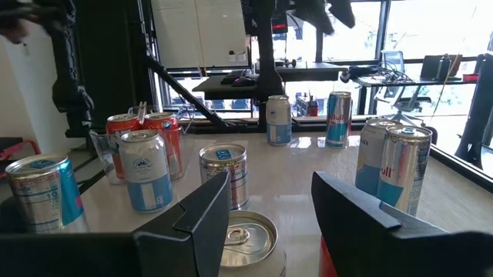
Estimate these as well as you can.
<question>Do you agree or disagree: the gripper isn't to the left of the red can at pixel (162, 121) in the wrist camera image.</question>
<answer>agree</answer>
<question>Suppose someone pokes the red can at pixel (162, 121) so it slides right in the picture; does it go toward the centre or away from the centre of the frame?</question>
<answer>toward the centre</answer>
<question>To push the silver can at pixel (142, 148) off the nearer of the photo's left and right edges, which side of it do I poke, right or left?</question>
<answer>right</answer>
